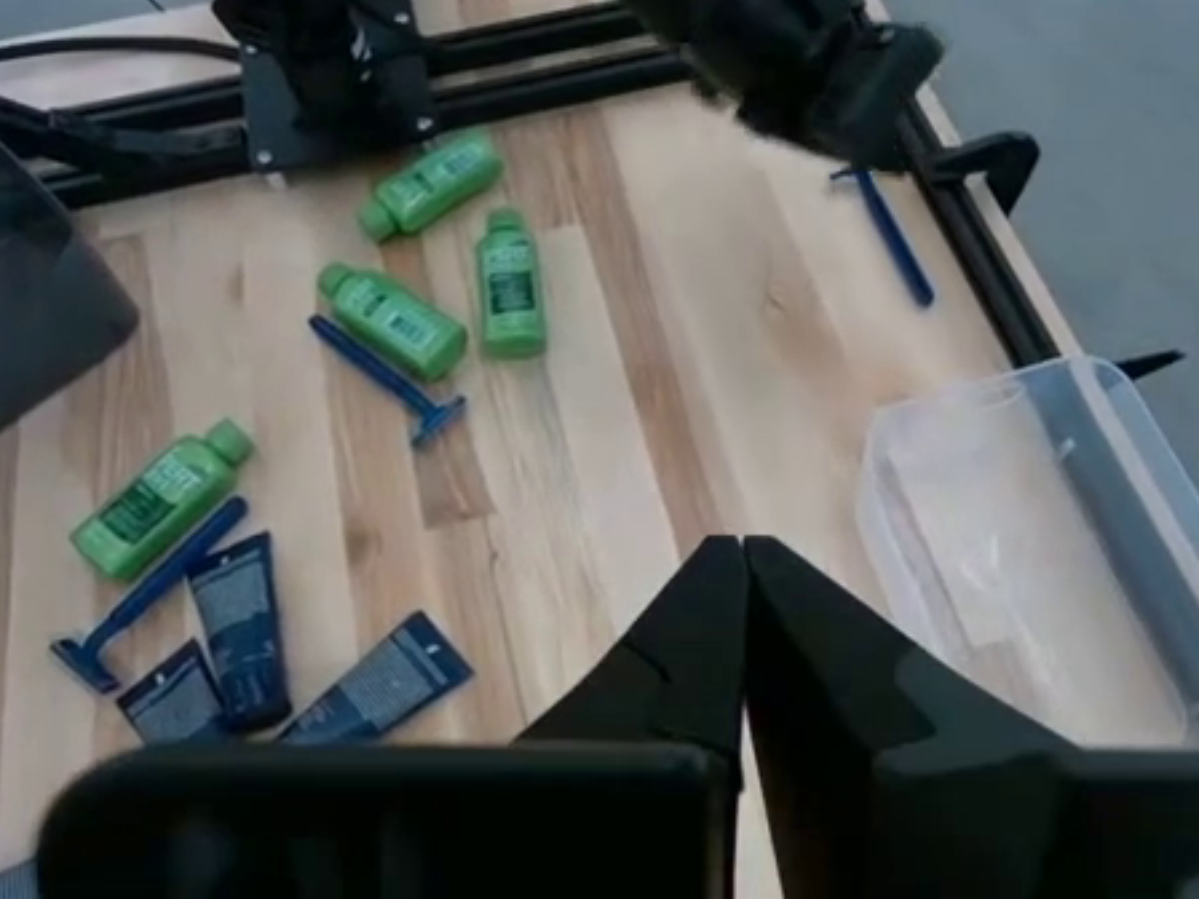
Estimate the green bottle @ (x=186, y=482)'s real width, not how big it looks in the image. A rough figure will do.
About 4 cm.
